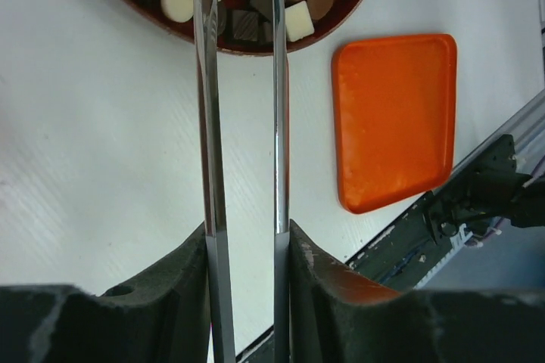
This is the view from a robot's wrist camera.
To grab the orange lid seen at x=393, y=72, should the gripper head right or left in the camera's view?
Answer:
right
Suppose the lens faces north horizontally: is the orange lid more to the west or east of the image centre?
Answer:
east
